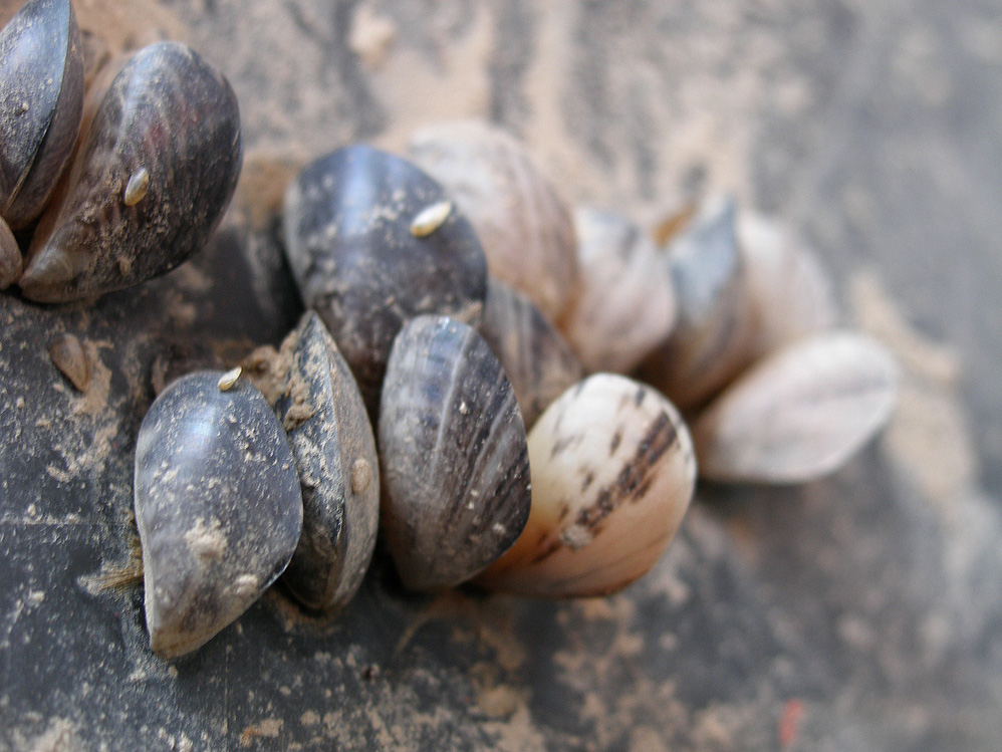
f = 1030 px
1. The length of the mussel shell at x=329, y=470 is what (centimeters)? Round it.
2 cm
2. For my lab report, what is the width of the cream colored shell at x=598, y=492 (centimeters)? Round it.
1 cm
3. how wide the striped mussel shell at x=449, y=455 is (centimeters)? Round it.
1 cm
